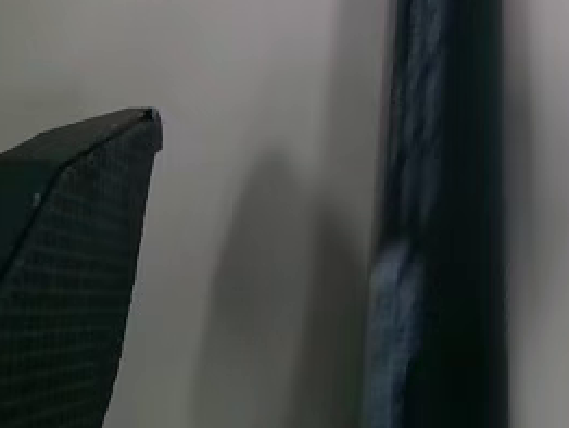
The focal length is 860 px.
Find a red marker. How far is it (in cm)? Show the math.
Position in the image: (439, 198)
Edges: (378, 200), (504, 200)
Size in the image = 504 - 378 = 126 px
Physical size ~ 1.8 cm
Depth = focal length * physical size / size in the image = 860 * 1.8 / 126 = 12.3 cm
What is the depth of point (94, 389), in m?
0.080
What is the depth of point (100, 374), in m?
0.082
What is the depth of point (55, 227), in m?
0.071
